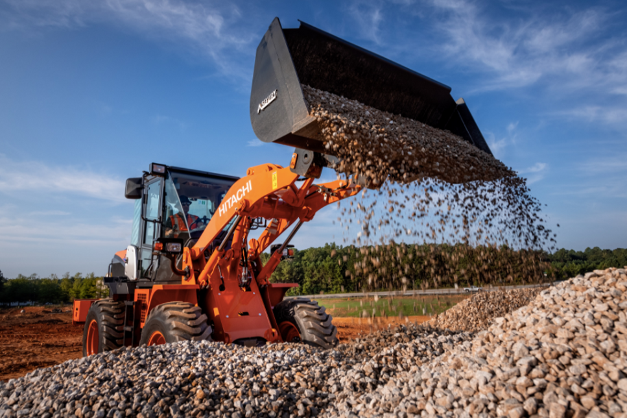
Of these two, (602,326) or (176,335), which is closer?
(602,326)

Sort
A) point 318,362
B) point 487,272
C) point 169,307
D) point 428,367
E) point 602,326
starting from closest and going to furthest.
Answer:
1. point 602,326
2. point 428,367
3. point 318,362
4. point 169,307
5. point 487,272

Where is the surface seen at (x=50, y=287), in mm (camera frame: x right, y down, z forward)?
(-20070, 6003, 29373)

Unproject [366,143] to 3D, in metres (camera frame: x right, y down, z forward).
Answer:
(0.49, -0.60, 3.54)

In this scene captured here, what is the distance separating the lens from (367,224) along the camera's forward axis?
12.8ft

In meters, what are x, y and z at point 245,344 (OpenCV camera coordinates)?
(-0.84, 1.66, 4.74)

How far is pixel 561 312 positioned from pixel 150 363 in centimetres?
348

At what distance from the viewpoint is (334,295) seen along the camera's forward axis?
82.2 ft

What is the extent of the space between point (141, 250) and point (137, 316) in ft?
3.41

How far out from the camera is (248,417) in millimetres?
2836

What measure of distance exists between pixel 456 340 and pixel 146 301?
13.4 feet

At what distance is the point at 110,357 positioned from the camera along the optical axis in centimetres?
374

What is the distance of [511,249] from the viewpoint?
199 inches

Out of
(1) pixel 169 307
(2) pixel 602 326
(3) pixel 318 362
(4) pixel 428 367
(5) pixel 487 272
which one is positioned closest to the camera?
(2) pixel 602 326

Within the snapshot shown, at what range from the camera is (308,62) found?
421 cm

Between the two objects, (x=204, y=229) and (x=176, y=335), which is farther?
(x=204, y=229)

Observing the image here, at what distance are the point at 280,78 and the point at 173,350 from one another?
9.42 ft

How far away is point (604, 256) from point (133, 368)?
17941 millimetres

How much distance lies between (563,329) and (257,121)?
3176mm

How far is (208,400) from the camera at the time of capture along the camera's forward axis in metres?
2.92

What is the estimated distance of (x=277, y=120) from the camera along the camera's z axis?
3699 millimetres

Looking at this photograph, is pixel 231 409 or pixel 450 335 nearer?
pixel 231 409

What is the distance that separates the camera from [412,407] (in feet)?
8.44
